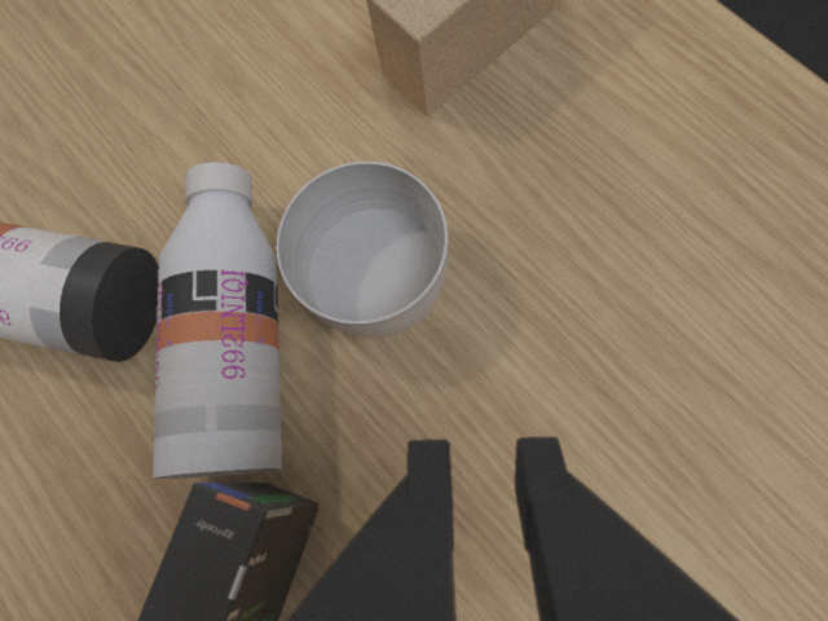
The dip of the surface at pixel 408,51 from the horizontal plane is 90 degrees.
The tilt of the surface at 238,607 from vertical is 0 degrees.
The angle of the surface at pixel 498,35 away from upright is 0 degrees.
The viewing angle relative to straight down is 16 degrees.
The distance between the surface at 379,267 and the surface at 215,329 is 3.4 in.
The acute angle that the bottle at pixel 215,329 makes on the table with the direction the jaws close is 87 degrees.
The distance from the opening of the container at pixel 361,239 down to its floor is 1.6 in.
